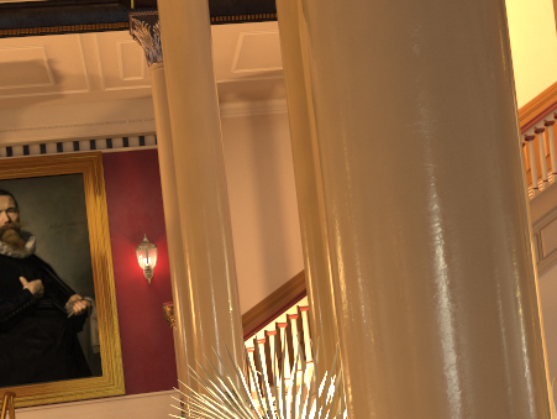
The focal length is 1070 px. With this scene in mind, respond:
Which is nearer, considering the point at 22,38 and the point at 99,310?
the point at 22,38

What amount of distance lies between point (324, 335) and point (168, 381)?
813cm

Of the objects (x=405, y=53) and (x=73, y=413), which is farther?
(x=73, y=413)

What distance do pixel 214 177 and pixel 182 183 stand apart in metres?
0.22

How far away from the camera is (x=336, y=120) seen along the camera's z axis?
1.79 meters

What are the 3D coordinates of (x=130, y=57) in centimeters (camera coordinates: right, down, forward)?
(-181, -182, 1351)

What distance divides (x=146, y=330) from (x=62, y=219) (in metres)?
1.96

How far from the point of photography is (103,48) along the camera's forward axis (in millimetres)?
13082

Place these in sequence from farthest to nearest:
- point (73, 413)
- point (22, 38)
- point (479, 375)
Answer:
point (73, 413) → point (22, 38) → point (479, 375)

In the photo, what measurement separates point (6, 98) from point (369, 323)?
13.5 m

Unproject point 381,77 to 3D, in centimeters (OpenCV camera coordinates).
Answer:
(16, -21, 174)

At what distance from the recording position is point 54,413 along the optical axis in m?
14.8

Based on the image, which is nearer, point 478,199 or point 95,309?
point 478,199

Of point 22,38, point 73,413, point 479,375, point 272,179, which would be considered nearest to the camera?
point 479,375

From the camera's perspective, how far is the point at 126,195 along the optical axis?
1548 cm

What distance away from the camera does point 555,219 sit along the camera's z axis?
12436mm

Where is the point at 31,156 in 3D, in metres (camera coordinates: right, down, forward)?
(-3.44, -0.71, 15.39)

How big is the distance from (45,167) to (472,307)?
557 inches

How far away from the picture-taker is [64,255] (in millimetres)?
15209

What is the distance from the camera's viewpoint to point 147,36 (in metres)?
10.8

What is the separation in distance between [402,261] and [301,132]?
589cm

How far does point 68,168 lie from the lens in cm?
1540

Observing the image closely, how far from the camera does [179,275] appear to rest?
10462 millimetres
